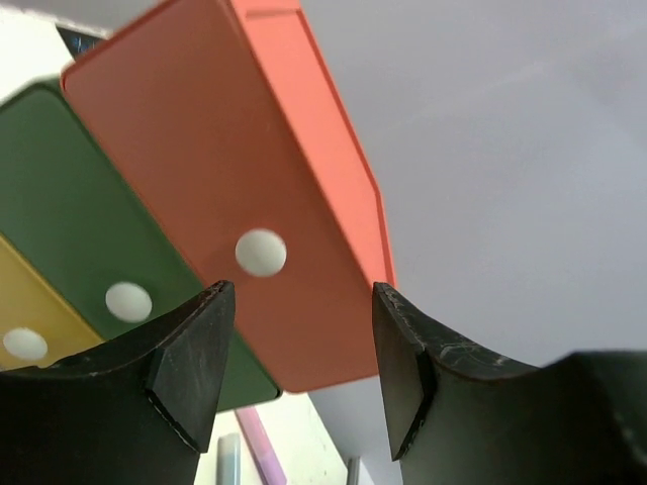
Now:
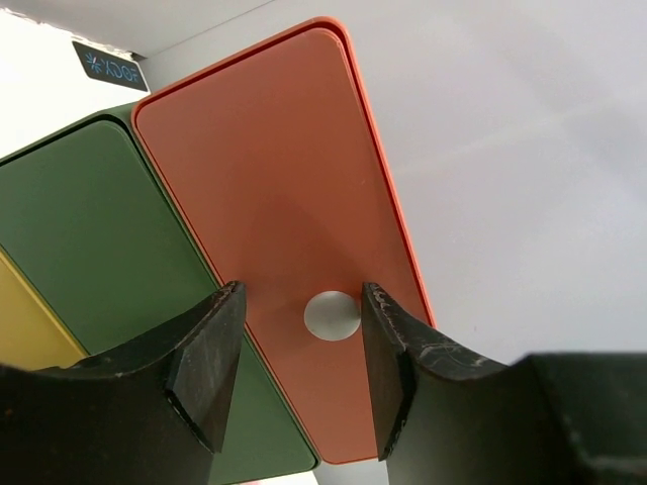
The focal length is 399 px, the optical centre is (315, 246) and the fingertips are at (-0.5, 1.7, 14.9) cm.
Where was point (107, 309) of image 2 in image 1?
[77, 262]
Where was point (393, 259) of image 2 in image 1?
[308, 197]
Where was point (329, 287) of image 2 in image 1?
[254, 226]
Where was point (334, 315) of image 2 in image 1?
[260, 252]
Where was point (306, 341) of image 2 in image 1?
[242, 278]
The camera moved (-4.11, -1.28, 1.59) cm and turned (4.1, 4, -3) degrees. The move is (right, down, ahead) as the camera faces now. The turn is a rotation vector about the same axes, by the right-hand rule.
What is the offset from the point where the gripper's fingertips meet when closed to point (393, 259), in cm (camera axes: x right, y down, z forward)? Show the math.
Match in image 1: (308, 197)
Lens distortion: small
Corrected for the turn = (308, 197) rotated by (-4.1, -4, 3) degrees = (282, 225)
Shift in x = 282 - 393 = -111 px
Pixels from centre = 282 - 315 = -33 px
Depth = (focal length × move right - pixels from centre × move ahead) / shift = (399 × (-4.11) - (-33) × 1.59) / (-111) = (-1639.89 - (-52.47)) / (-111) = -1587.42 / (-111) = 14.3 cm
Right of the camera = (x - centre x) × depth / focal length = (393 - 315) × 14.3 / 399 = 2.8 cm
Down from the camera = (y - centre y) × depth / focal length = (259 - 246) × 14.3 / 399 = 0.5 cm
From the fingertips = (right, down, depth) - fingertips = (2.8, 0.5, 14.3) - (-0.5, 1.7, 14.9) = (3.3, -1.2, -0.6) cm
Is that point where the fingertips would close? maybe
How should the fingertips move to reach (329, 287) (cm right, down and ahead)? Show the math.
Match in image 1: (254, 226)
Lens distortion: small
Corrected for the turn = (254, 226) rotated by (-4.1, -4, 3) degrees = (226, 251)
Shift in x = 226 - 329 = -103 px
Pixels from centre = 226 - 315 = -89 px
Depth = (focal length × move right - pixels from centre × move ahead) / shift = (399 × (-4.11) - (-89) × 1.59) / (-103) = (-1639.89 - (-141.51)) / (-103) = -1498.38 / (-103) = 14.5 cm
Right of the camera = (x - centre x) × depth / focal length = (329 - 315) × 14.5 / 399 = 0.5 cm
Down from the camera = (y - centre y) × depth / focal length = (287 - 246) × 14.5 / 399 = 1.5 cm
From the fingertips = (right, down, depth) - fingertips = (0.5, 1.5, 14.5) - (-0.5, 1.7, 14.9) = (1.0, -0.2, -0.4) cm
Is that point where the fingertips would close? yes
